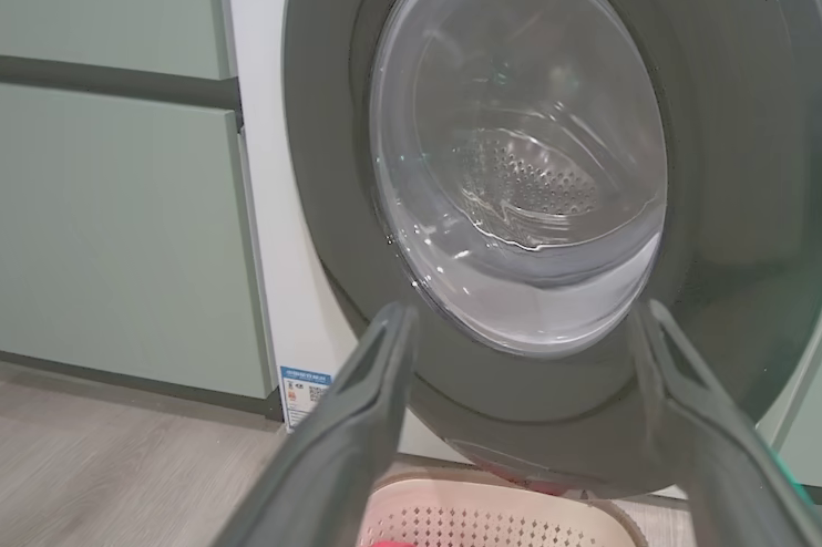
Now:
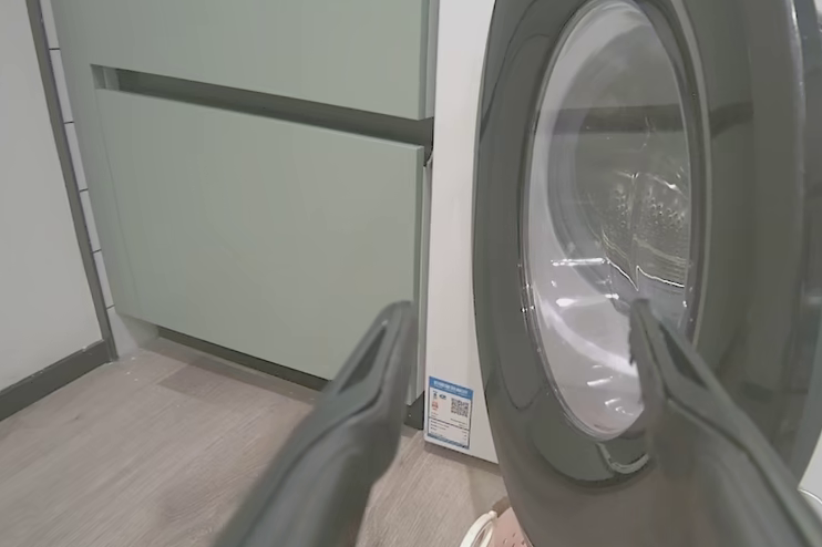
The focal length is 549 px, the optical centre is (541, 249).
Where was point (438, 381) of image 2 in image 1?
[291, 370]
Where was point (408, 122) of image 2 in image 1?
[209, 83]
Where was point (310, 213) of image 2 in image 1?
[114, 197]
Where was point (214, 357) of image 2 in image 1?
[37, 371]
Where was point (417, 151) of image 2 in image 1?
[226, 116]
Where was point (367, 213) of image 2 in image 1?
[180, 192]
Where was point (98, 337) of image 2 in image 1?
out of view
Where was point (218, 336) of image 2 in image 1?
[31, 347]
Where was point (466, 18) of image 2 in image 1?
out of view
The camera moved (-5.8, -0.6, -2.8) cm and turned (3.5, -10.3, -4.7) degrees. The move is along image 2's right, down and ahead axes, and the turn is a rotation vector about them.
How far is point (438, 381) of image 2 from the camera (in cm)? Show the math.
Same point in image 1: (291, 370)
Lens distortion: small
Corrected for the turn = (291, 370) rotated by (-3.5, 10.3, 4.7) degrees = (390, 381)
Parallax in x = 390 - 438 = -48 px
Pixels from centre = 390 - 541 = -151 px
Depth = (focal length * move right - pixels from centre * move ahead) / parallax = (549 * (-5.8) - (-151) * (-2.8)) / (-48) = (-3184.2 - 422.8) / (-48) = -3607 / (-48) = 75.1 cm
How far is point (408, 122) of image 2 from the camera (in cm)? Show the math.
Same point in image 1: (209, 83)
Lens distortion: small
Corrected for the turn = (209, 83) rotated by (-3.5, 10.3, 4.7) degrees = (347, 111)
Parallax in x = 347 - 408 = -61 px
Pixels from centre = 347 - 541 = -194 px
Depth = (focal length * move right - pixels from centre * move ahead) / parallax = (549 * (-5.8) - (-194) * (-2.8)) / (-61) = (-3184.2 - 543.2) / (-61) = -3727.4 / (-61) = 61.1 cm
